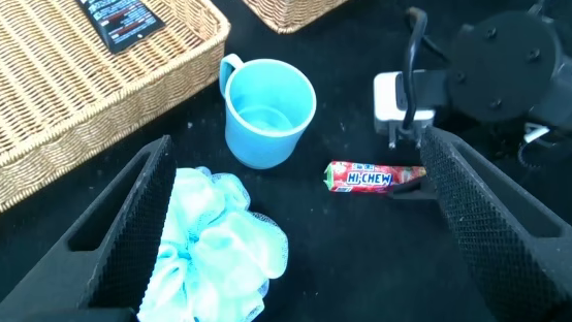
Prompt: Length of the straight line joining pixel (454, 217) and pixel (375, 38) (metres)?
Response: 0.418 m

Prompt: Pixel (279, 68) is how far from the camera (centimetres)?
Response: 30.2 cm

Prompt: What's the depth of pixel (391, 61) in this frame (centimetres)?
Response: 45.9 cm

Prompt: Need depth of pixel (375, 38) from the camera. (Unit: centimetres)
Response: 47.1 cm

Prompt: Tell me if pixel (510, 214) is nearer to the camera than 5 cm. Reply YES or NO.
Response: NO

